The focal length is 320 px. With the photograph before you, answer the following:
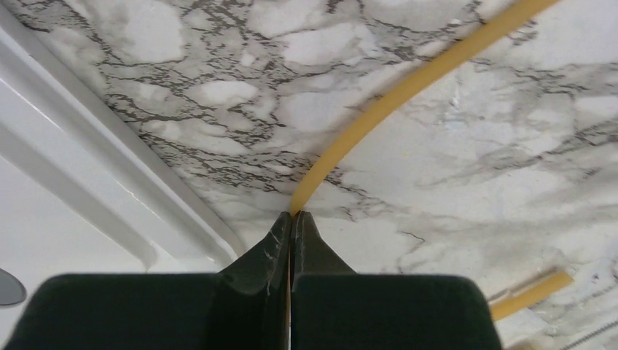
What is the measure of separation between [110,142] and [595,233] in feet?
0.793

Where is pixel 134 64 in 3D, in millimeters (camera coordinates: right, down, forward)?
(-65, -42, 114)

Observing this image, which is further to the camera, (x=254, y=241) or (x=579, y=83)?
(x=254, y=241)

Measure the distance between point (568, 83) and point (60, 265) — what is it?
23.5 cm

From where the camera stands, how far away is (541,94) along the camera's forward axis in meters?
0.126

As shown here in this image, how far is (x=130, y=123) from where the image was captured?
126 millimetres

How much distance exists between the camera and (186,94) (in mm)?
121

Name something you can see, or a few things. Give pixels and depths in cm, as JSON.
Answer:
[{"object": "tubing", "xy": [408, 83], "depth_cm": 12.1}]

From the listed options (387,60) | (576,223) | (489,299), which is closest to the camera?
(387,60)

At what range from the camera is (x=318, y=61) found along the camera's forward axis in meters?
0.116

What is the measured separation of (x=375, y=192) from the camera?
5.89 inches

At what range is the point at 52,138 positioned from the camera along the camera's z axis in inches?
4.54

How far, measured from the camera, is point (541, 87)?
12.4cm

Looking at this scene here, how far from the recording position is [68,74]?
11.3cm

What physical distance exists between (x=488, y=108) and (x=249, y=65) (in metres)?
0.097

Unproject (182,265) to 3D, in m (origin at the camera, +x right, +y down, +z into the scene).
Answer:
(-0.063, 0.042, 0.153)

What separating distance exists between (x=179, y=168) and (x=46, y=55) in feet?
0.194

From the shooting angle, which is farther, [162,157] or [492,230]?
[492,230]
